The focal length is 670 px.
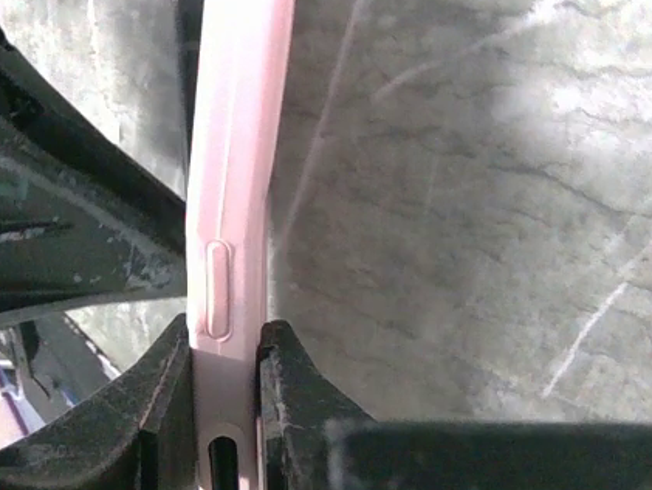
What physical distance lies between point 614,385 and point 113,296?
0.392ft

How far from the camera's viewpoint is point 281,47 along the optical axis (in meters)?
0.103

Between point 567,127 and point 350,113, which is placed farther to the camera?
point 350,113

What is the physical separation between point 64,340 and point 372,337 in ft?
0.866

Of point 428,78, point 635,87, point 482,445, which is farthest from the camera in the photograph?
point 428,78

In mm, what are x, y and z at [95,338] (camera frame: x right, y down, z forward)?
(-120, 49, 340)

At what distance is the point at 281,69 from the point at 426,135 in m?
0.047

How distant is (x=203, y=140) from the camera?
0.338 ft

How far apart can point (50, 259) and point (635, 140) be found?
0.135 m

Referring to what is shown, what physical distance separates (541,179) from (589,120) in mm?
14

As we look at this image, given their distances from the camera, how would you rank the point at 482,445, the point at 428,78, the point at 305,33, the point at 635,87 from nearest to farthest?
the point at 482,445
the point at 635,87
the point at 428,78
the point at 305,33

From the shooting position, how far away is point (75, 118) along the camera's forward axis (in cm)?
18.0

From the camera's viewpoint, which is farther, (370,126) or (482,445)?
(370,126)

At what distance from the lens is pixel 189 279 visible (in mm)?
112

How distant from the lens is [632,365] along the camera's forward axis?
12.5 centimetres

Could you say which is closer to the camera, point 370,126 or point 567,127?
point 567,127

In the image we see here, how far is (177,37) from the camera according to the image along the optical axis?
0.199 m

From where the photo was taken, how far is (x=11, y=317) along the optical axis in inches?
6.72

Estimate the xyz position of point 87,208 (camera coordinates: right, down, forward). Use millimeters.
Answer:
(-59, -9, 161)

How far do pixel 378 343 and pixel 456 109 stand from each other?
66 mm

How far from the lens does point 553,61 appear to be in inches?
4.64

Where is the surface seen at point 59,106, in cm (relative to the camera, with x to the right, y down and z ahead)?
(-7.4, -3.8, 17.9)

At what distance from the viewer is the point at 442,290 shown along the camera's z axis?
153 millimetres
